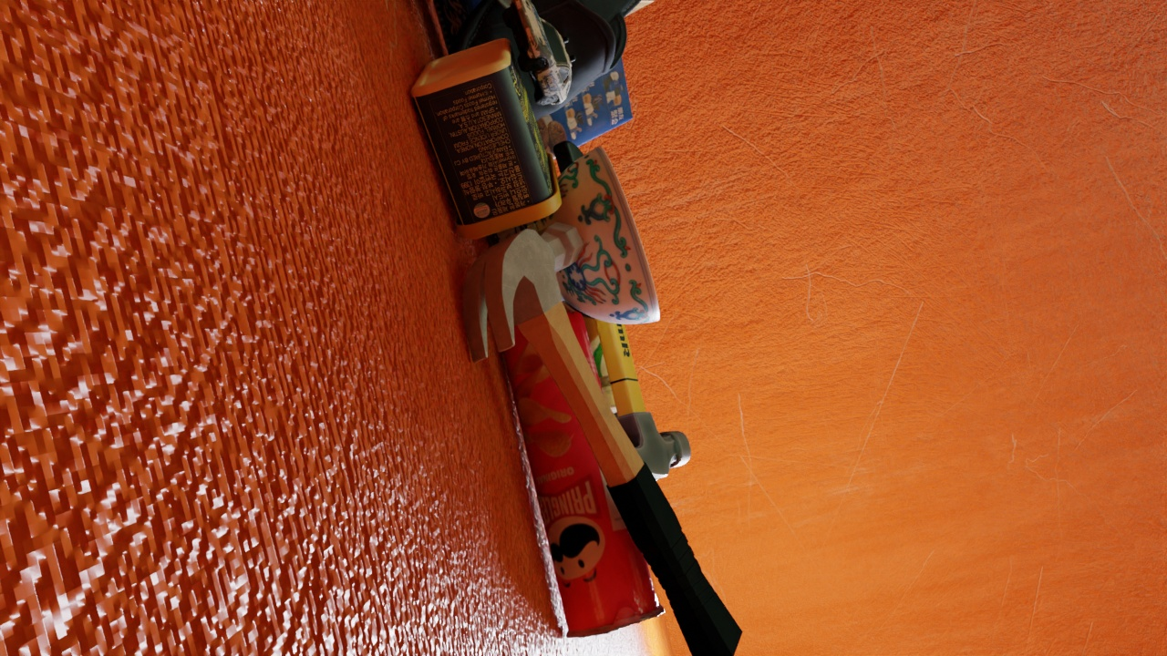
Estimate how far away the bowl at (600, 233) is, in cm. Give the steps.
Edges: (562, 142), (624, 324)
Actual span across the view ≈ 15.2 cm
Apparent span = √((624 − 562)² + (324 − 142)²) = 192 px
Focal length ≈ 840 px
Distance = focal length × actual span / apparent span = 840 × 15.2 / 192 = 66.5 cm
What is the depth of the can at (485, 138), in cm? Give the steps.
Edges: (458, 51), (517, 227)
Actual span across the view ≈ 13.3 cm
Apparent span = √((517 − 458)² + (227 − 51)²) = 186 px
Distance = focal length × actual span / apparent span = 840 × 13.3 / 186 = 60.1 cm
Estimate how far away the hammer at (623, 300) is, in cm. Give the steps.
Edges: (563, 142), (666, 477)
Actual span across the view ≈ 31.9 cm
Apparent span = √((666 − 563)² + (477 − 142)²) = 350 px
Distance = focal length × actual span / apparent span = 840 × 31.9 / 350 = 76.6 cm
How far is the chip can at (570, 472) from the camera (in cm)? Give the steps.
Edges: (516, 334), (619, 629)
Actual span across the view ≈ 23.3 cm
Apparent span = √((619 − 516)² + (629 − 334)²) = 312 px
Distance = focal length × actual span / apparent span = 840 × 23.3 / 312 = 62.7 cm
